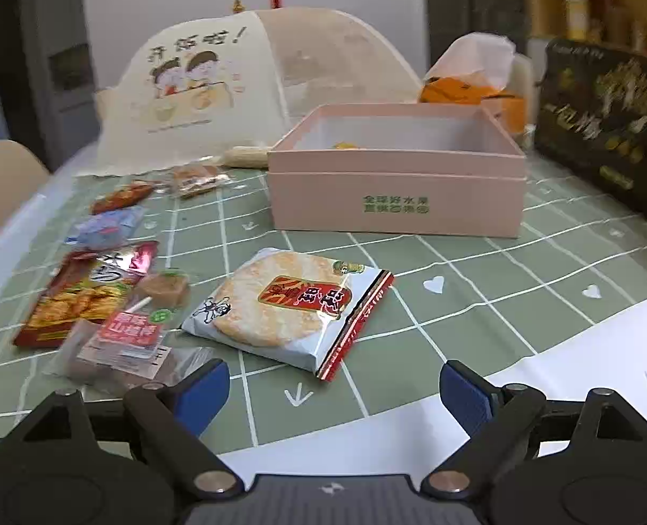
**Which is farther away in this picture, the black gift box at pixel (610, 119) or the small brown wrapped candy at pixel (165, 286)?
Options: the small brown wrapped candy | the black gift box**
the black gift box

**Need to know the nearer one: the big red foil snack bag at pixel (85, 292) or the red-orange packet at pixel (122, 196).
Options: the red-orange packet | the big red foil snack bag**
the big red foil snack bag

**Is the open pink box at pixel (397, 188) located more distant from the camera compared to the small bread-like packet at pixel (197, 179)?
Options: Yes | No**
No

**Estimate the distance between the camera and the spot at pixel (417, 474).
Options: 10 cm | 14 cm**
14 cm

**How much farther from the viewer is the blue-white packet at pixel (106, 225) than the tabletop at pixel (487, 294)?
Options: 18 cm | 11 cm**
11 cm

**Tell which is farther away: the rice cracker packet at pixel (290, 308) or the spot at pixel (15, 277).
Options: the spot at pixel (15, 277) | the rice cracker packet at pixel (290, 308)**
the spot at pixel (15, 277)

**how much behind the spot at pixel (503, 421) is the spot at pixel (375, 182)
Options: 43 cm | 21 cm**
21 cm

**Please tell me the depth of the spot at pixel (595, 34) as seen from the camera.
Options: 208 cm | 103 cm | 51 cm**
103 cm

